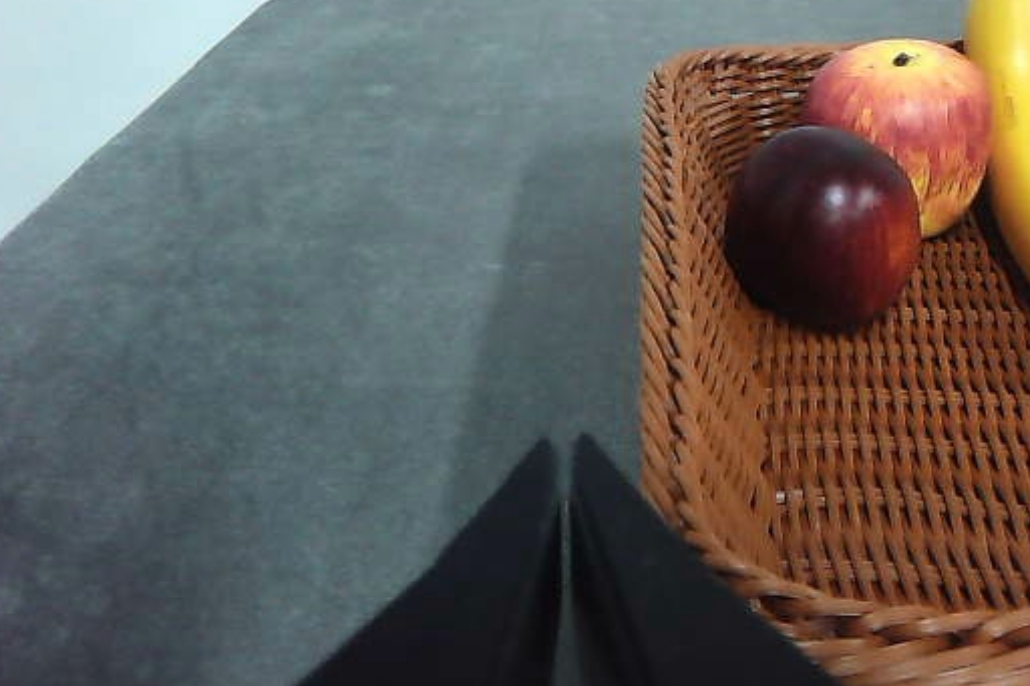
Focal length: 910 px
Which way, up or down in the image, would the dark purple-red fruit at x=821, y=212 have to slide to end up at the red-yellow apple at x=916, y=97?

up

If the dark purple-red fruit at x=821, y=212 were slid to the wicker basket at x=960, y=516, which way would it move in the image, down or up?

down

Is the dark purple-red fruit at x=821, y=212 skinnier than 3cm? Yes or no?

No

